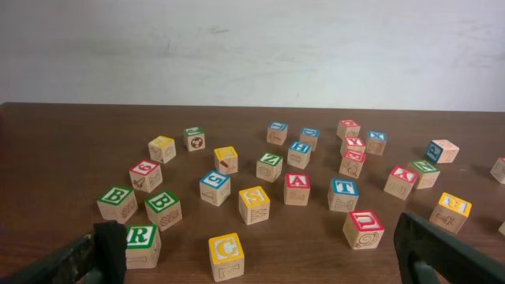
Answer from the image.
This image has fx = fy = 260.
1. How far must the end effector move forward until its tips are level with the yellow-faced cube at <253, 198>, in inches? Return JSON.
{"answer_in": 7.0}
